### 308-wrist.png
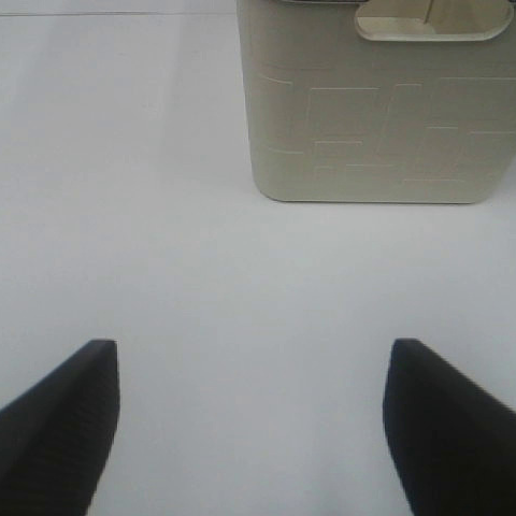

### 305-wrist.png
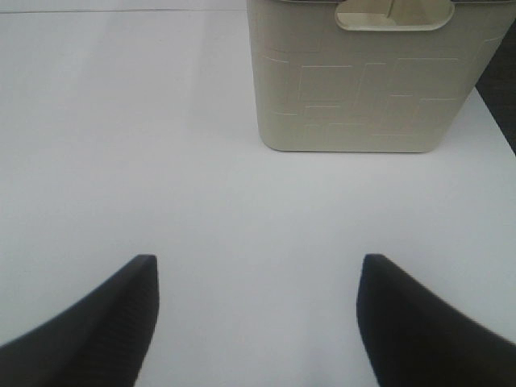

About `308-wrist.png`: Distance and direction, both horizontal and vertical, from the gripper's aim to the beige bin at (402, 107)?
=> right: 11.1 centimeters, up: 2.4 centimeters
